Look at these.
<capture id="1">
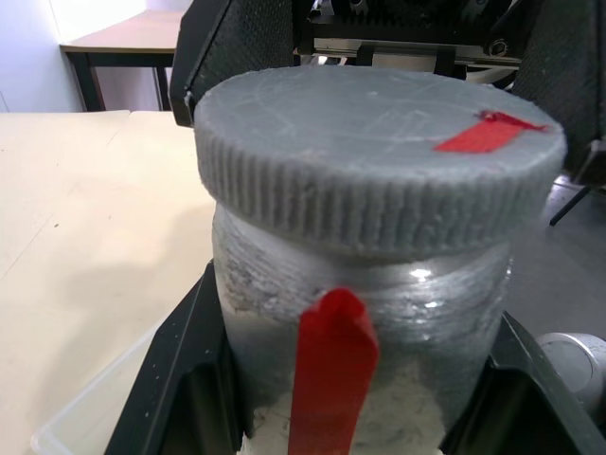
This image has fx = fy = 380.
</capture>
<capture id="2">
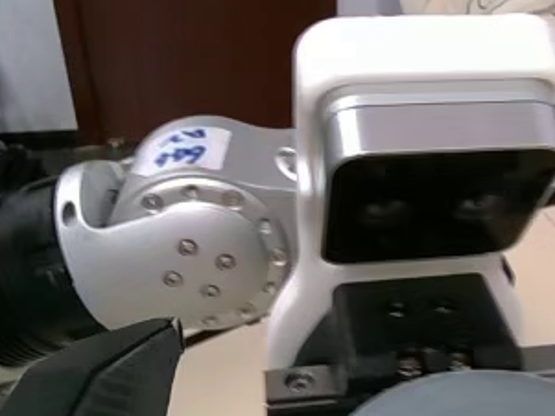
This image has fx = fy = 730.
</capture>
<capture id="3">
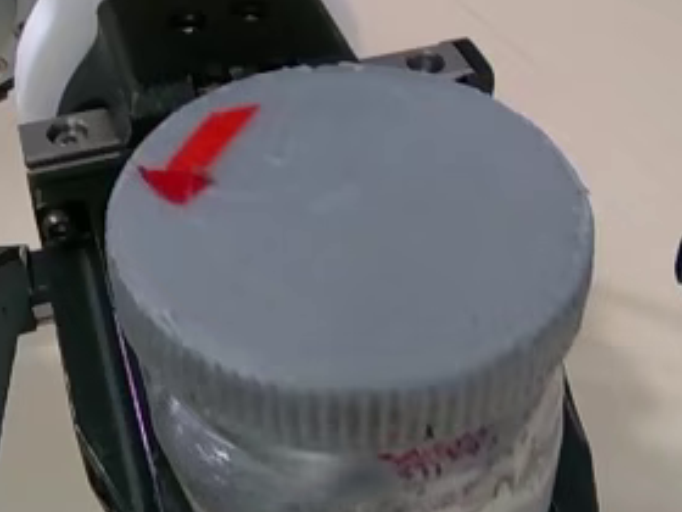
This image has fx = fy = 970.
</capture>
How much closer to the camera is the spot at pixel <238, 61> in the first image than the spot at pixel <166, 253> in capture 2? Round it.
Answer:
5 inches
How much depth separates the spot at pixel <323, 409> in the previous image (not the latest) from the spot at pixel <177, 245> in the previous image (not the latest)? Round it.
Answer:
about 3 inches
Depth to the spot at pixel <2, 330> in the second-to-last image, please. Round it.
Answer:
about 9 inches
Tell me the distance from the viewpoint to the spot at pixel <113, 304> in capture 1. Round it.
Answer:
about 12 inches
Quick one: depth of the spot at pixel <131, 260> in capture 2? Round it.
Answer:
about 8 inches
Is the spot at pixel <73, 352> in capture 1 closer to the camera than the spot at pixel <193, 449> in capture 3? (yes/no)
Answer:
no
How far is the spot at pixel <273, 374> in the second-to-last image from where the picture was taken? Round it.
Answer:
about 6 inches
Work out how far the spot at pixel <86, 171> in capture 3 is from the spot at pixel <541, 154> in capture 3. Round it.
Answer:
about 3 inches
